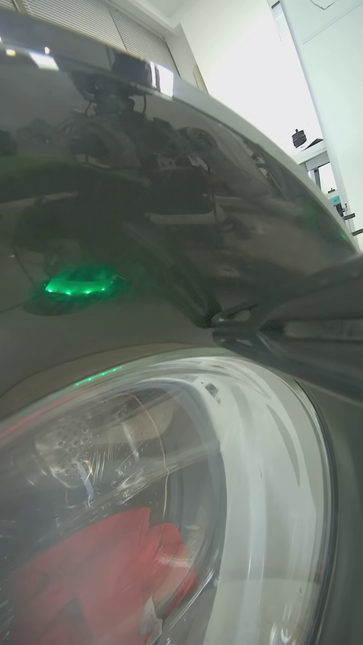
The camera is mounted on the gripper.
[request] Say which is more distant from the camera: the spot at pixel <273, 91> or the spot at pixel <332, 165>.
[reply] spot at pixel <273, 91>
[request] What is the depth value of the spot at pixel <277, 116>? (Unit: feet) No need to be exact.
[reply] 5
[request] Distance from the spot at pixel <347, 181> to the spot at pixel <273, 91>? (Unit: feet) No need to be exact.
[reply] 3
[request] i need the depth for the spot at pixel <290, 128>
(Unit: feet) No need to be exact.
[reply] 5
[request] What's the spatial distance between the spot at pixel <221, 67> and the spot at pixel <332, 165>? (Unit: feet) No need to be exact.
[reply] 4
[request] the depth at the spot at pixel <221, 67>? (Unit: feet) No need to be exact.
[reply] 5
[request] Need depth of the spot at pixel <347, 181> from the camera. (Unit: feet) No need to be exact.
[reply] 3
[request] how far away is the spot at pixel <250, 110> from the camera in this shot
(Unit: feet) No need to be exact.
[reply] 5
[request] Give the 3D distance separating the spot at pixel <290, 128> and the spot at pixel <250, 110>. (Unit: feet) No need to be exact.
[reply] 1
